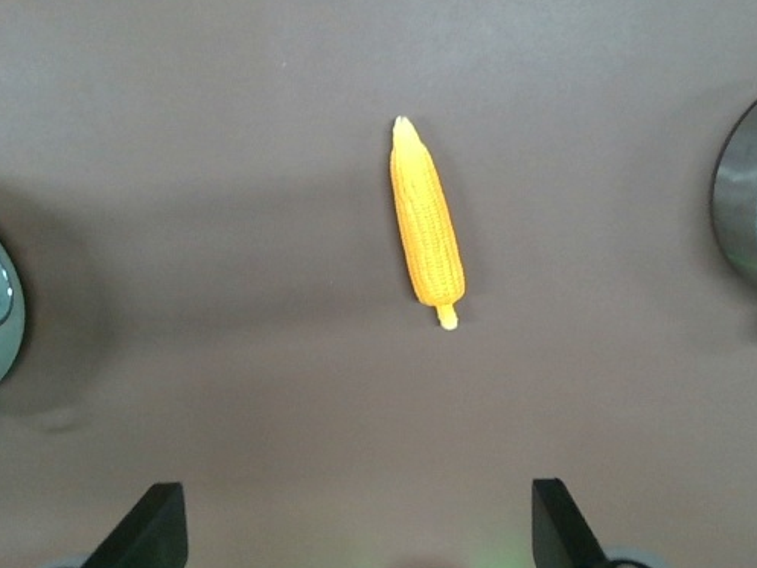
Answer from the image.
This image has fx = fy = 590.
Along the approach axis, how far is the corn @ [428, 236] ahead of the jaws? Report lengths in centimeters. 38.4
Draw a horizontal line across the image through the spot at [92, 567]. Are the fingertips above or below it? above
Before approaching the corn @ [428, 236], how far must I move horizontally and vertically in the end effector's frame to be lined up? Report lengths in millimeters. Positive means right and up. (+41, +49)
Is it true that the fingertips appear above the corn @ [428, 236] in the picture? no
